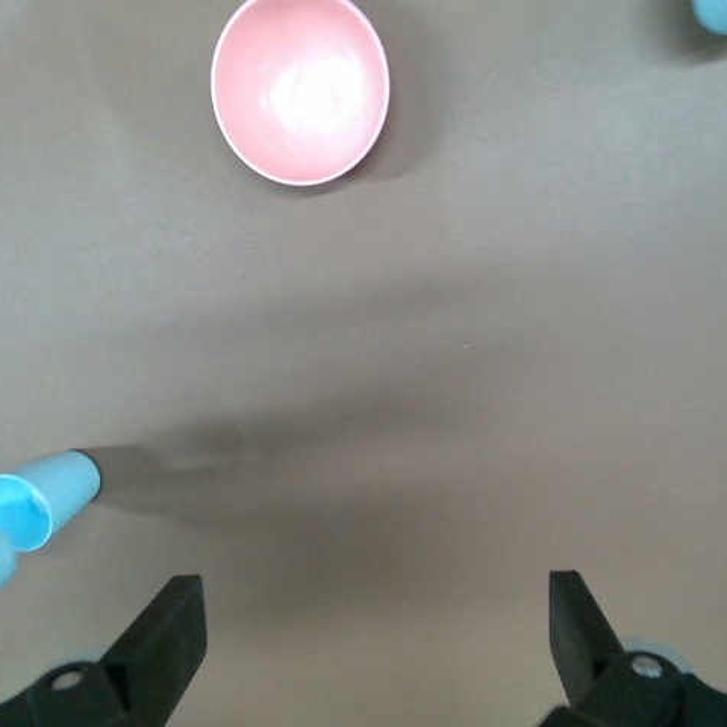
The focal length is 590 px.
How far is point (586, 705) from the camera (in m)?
0.09
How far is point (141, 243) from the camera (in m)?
0.53
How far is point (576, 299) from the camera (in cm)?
47.4
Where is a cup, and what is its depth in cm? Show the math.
Position in the image: (29, 500)
Edge pixels: (16, 470), (65, 521)
Size in pixels = sqrt((65 - 16)^2 + (521 - 470)^2) = 71 px
Real size: about 6.4 cm
Distance from the camera = focal length * real size / size in pixels = 590 * 6.4 / 71 = 53.2 cm
